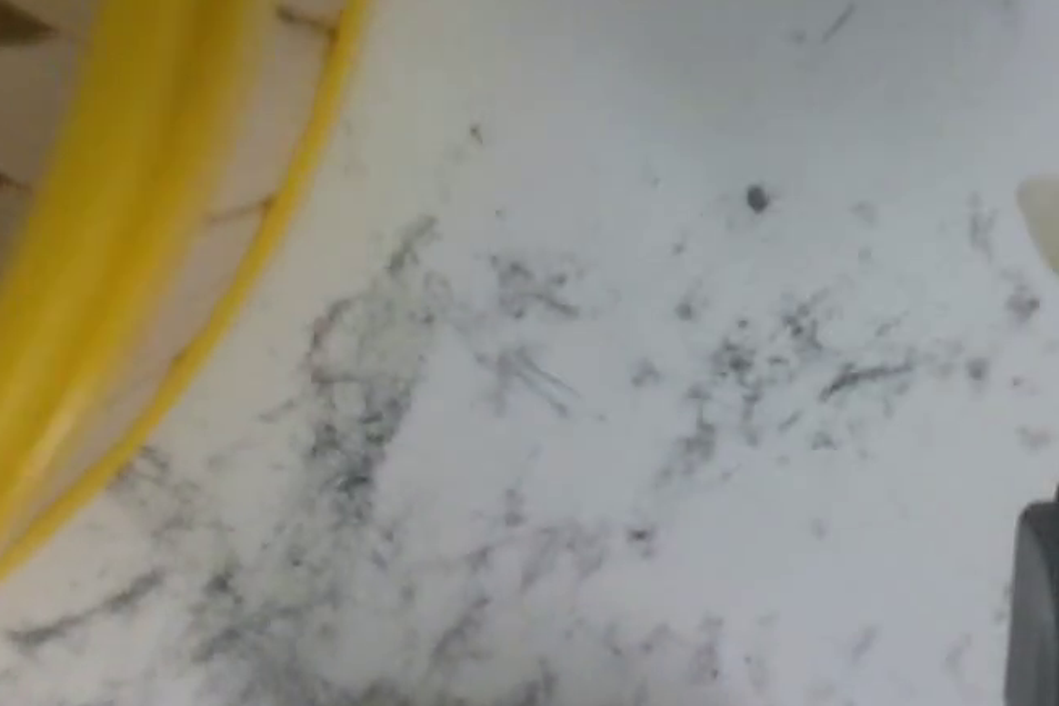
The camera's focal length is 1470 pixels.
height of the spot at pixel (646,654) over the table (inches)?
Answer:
It's 0.0 inches up.
